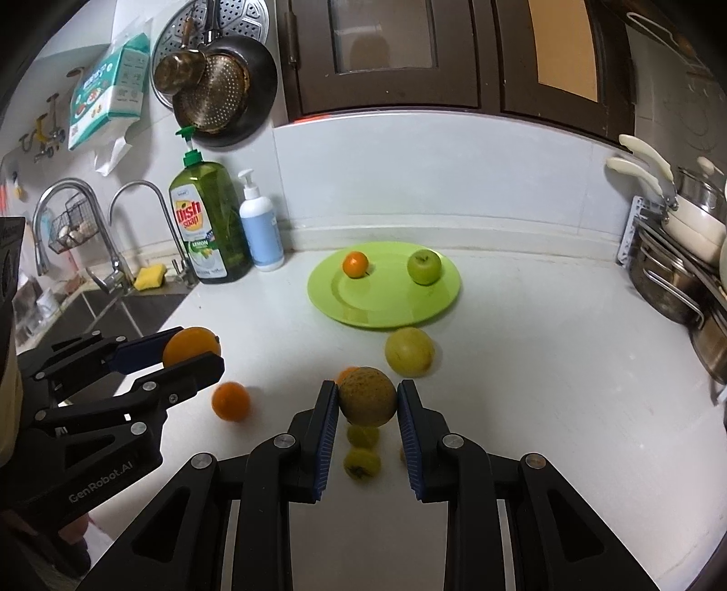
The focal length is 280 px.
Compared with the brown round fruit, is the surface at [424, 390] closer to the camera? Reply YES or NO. NO
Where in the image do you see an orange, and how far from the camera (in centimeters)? [231, 401], 23.7 cm
